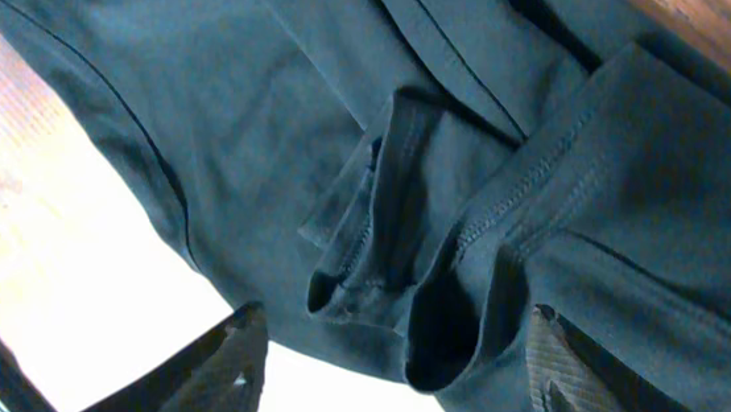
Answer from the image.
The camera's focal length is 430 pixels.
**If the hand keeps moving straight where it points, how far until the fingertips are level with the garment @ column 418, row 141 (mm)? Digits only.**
62

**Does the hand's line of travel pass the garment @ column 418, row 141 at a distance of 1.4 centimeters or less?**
no

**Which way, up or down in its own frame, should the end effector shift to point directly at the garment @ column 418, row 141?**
up

